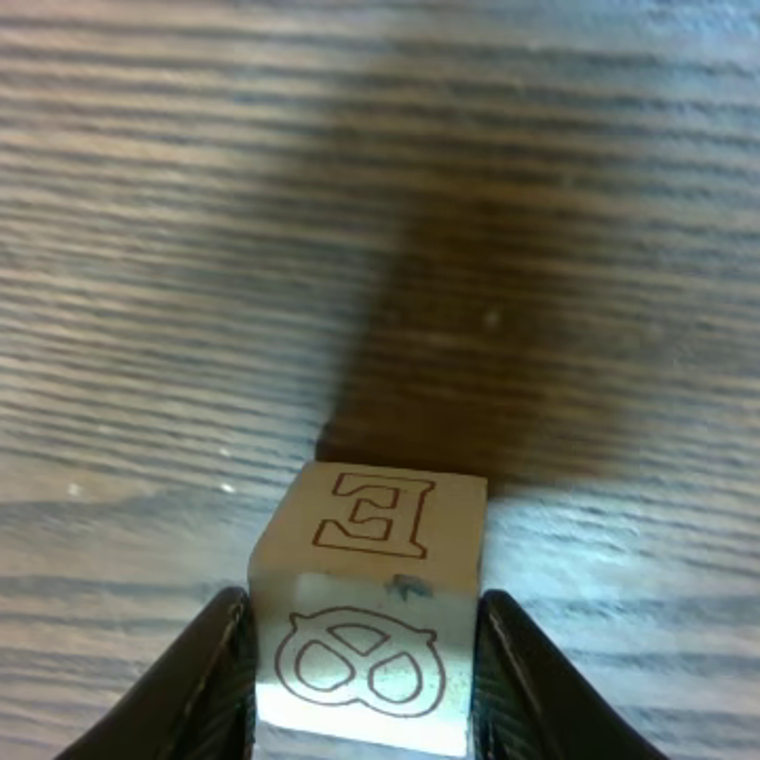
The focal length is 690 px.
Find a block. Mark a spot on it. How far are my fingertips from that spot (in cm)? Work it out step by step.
Where the fingertips would meet: pixel (361, 628), depth ~ 9.5 cm
Block: pixel (366, 556), depth ~ 9.0 cm
Forward = object depth - fingertip depth = 9.0 - 9.5 = -0.5 cm
Right of the fingertips ~ 0.1 cm
Down from the fingertips ~ -1.1 cm
Total distance = sqrt(forward**2 + right**2 + down**2) = sqrt((-0.5)**2 + 0.1**2 + (-1.1)**2) = 1.2 cm
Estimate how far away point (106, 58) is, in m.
0.10
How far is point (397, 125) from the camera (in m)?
0.10
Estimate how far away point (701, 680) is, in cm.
11.7
